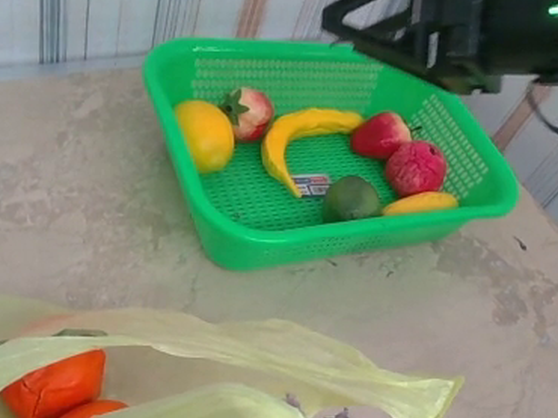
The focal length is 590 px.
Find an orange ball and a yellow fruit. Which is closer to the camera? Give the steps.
Orange ball: pixel (67, 384), depth ≈ 39.1 cm
Yellow fruit: pixel (205, 124), depth ≈ 58.9 cm
Comparison: 39.1 < 58.9
Closer to the camera: orange ball
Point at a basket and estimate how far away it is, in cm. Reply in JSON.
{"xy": [187, 64], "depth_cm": 60.3}
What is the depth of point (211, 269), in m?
0.559
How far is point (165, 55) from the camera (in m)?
0.576
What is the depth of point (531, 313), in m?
0.673
